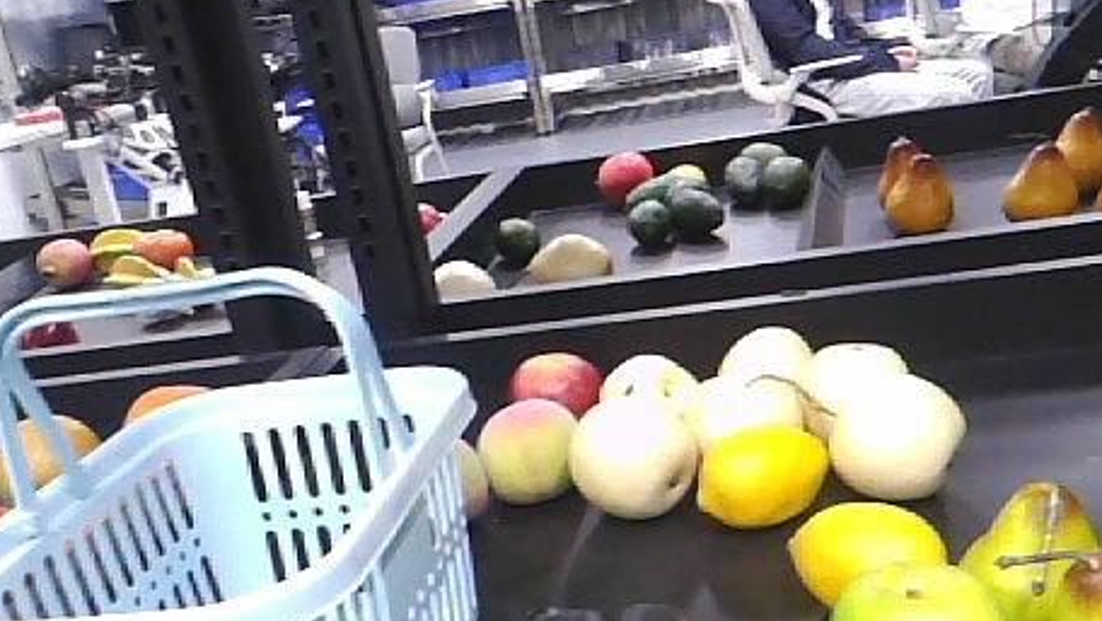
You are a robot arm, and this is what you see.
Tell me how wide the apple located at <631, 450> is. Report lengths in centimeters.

around 8.3 centimeters

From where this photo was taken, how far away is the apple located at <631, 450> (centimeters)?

around 77.0 centimeters

